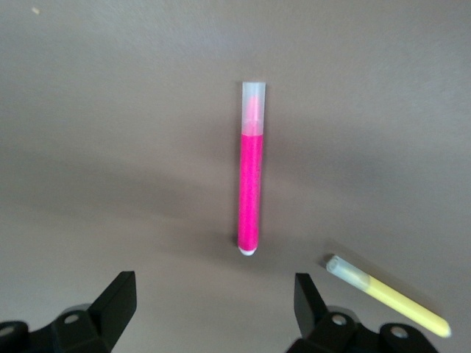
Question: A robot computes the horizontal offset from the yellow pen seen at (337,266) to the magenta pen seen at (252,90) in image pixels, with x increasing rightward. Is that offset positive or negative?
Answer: Negative.

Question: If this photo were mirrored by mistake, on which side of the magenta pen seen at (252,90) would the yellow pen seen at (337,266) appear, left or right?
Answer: Left.

